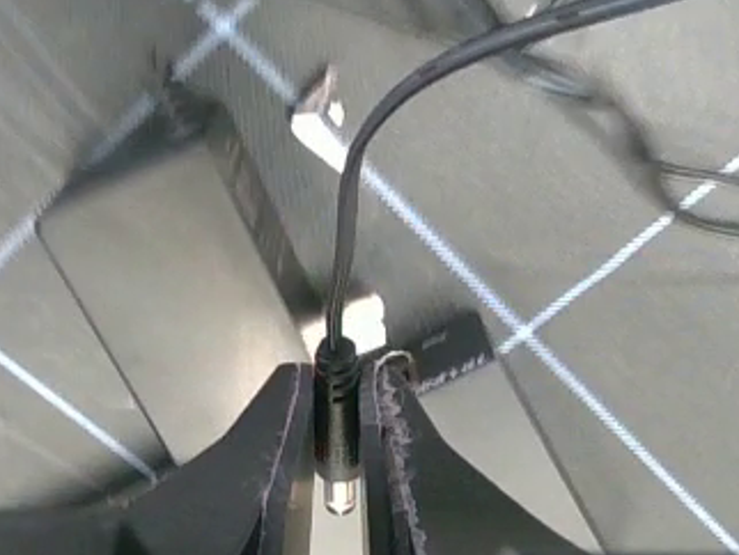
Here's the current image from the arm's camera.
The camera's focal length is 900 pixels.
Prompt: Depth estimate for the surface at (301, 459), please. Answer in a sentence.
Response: The range from the camera to the surface at (301, 459) is 10.3 cm.

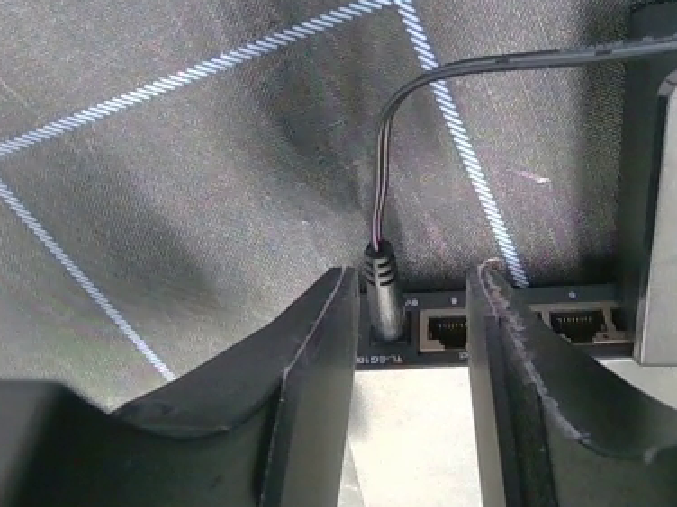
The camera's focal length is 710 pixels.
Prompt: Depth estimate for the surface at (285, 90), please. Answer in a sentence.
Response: The range from the camera to the surface at (285, 90) is 14.6 cm.

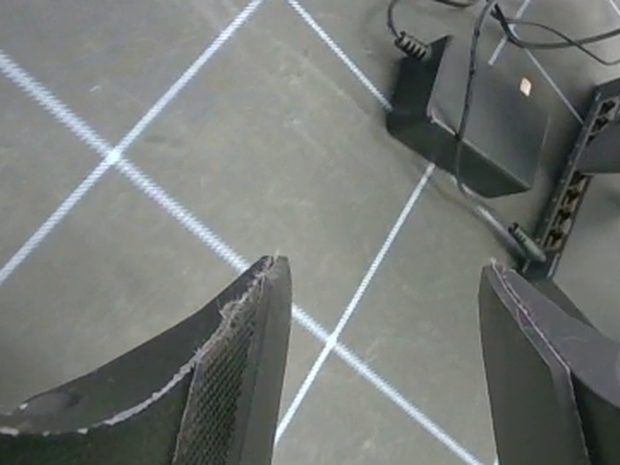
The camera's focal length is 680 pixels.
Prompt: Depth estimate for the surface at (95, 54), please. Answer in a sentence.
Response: The range from the camera to the surface at (95, 54) is 23.7 cm.

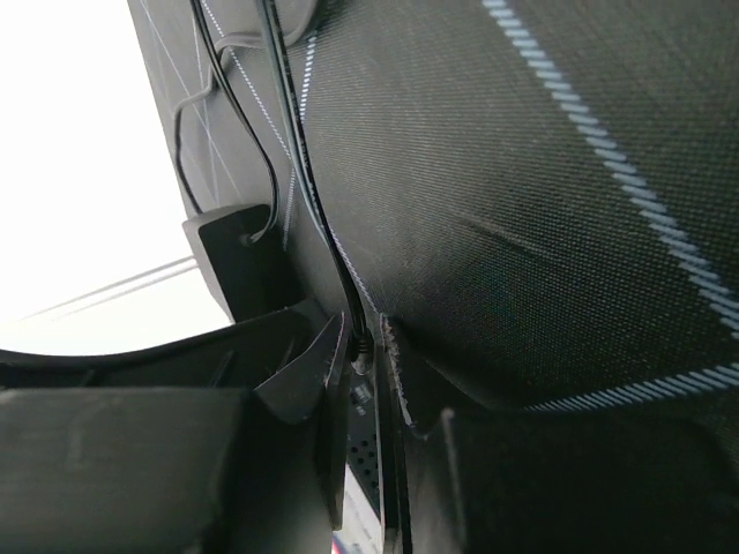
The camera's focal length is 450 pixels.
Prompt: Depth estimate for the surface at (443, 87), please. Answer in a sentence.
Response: The range from the camera to the surface at (443, 87) is 8.3 cm.

